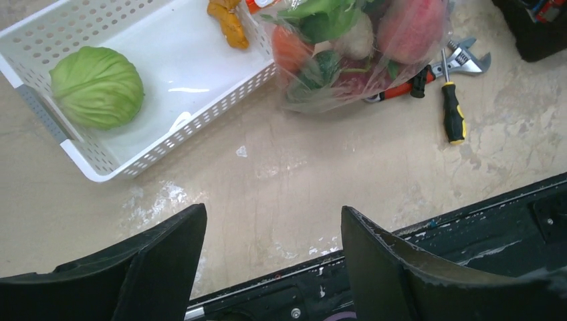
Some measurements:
With respect to the fingers, the white basket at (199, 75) is located on the left.
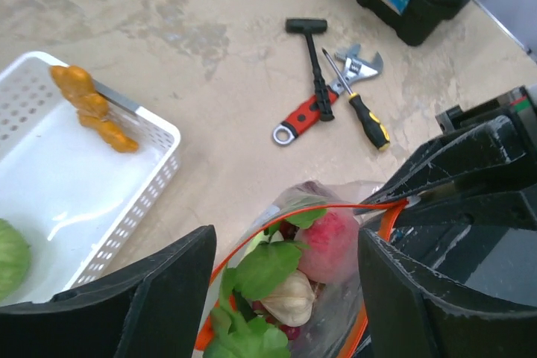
With respect to the fingers, the screwdriver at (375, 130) is located on the right.
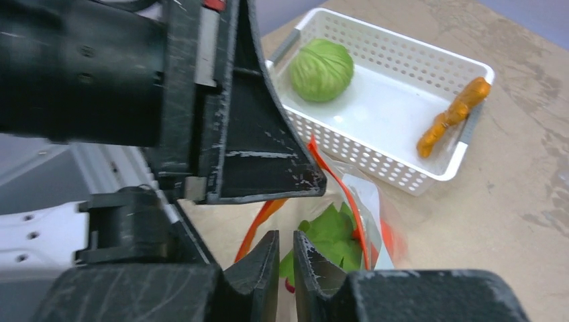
With respect to the fingers, the white basket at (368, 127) is located on the right.
